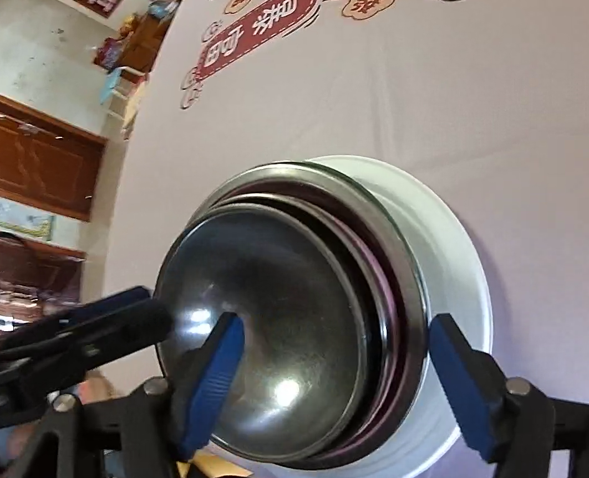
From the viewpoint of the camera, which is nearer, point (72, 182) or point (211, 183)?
point (211, 183)

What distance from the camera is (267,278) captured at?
5.09 inches

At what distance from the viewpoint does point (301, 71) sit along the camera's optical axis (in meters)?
0.287

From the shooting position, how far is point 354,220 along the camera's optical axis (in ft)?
0.414

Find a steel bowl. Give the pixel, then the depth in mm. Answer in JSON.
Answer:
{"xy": [268, 291], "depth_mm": 129}

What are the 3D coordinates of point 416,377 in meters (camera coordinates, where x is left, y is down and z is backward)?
(-0.044, 0.053, -0.114)

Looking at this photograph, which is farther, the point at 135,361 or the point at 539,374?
the point at 135,361

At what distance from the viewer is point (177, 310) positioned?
154mm

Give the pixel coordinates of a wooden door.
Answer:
[13, 147]

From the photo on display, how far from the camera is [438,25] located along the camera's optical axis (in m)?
0.207

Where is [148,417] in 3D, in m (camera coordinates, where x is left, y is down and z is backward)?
(0.035, 0.041, -0.066)

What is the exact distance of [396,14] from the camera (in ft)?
0.766

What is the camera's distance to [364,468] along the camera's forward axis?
0.160 meters

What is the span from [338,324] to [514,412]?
0.216 ft

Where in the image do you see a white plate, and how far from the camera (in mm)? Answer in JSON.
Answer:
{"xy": [456, 268], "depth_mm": 155}

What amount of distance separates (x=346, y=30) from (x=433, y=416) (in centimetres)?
30.7

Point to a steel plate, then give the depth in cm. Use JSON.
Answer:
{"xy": [406, 268], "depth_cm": 11.9}

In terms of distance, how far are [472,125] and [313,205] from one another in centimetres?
12.6

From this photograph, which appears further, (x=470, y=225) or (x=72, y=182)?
(x=72, y=182)

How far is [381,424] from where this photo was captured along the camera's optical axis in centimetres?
11.5

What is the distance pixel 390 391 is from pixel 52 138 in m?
3.781
